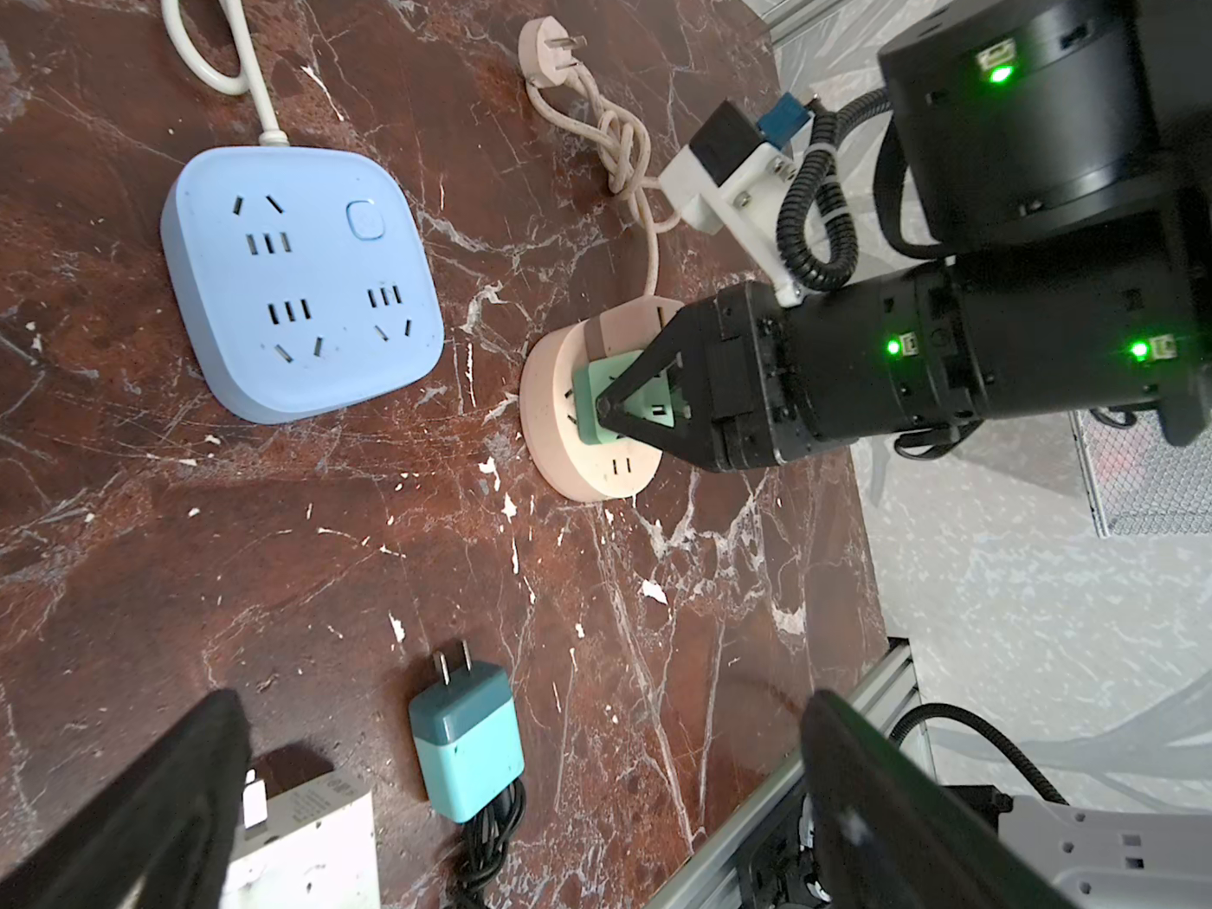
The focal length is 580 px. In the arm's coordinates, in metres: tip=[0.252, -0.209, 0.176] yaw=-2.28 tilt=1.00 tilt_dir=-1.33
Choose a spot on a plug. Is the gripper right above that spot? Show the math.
Plug: at (463, 724)
Spot straight below the gripper: (213, 652)
Gap right in the image ≈ 0.093 m
Gap up in the image ≈ -0.031 m
Image right, in the arm's axes = (cos(yaw), sin(yaw)) = (cos(-2.28), sin(-2.28)) = (-0.651, -0.759)
Image up, in the arm's axes = (-sin(yaw), cos(yaw)) = (0.759, -0.651)
Move = gap right * image right + gap up * image up = 0.093 * (-0.651, -0.759) + (-0.031) * (0.759, -0.651) = (-0.084, -0.050) m
New position = tip + move = (0.252, -0.209) + (-0.084, -0.050) = (0.168, -0.259) m
Length of the move = sqrt((-0.084)^2 + (-0.050)^2) = 0.098 m
Lined up (within 0.02 m)? 0.098 >= 0.02, so no
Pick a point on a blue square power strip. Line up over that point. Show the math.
Blue square power strip: at (290, 236)
Spot straight below the gripper: (213, 652)
Gap right in the image ≈ -0.002 m
Gap up in the image ≈ 0.143 m
Image right, in the arm's axes = (cos(yaw), sin(yaw)) = (cos(-2.28), sin(-2.28)) = (-0.651, -0.759)
Image up, in the arm's axes = (-sin(yaw), cos(yaw)) = (0.759, -0.651)
Move = gap right * image right + gap up * image up = -0.002 * (-0.651, -0.759) + 0.143 * (0.759, -0.651) = (0.110, -0.092) m
New position = tip + move = (0.252, -0.209) + (0.110, -0.092) = (0.362, -0.301) m
Length of the move = sqrt(0.110^2 + (-0.092)^2) = 0.143 m
Lined up already (within 0.02 m)? 0.143 >= 0.02, so no
